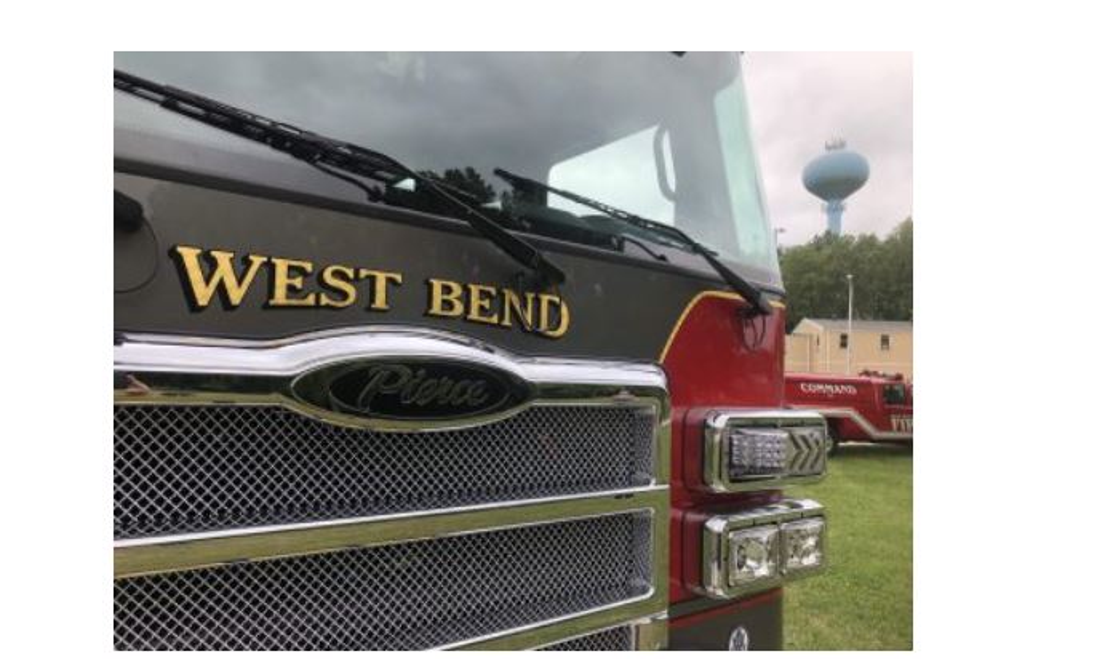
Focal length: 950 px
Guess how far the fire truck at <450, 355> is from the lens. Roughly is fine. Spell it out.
five feet
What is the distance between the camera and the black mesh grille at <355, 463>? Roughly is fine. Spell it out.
five feet
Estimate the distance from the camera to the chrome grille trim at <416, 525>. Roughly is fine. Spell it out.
five feet
